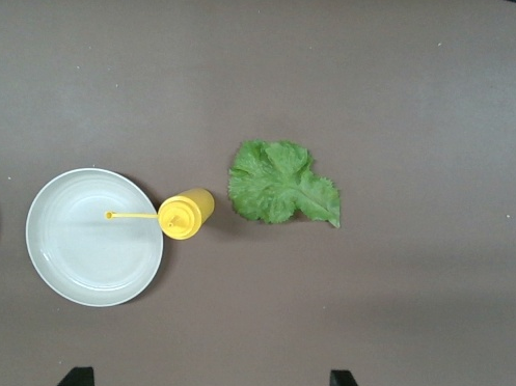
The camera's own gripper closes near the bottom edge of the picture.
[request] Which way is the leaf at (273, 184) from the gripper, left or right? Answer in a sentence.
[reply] To reach the leaf at (273, 184), the hand has to go right.
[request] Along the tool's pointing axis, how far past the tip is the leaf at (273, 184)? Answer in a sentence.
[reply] Along where the gripper points, the separation between its tips and the leaf at (273, 184) is 39.5cm.
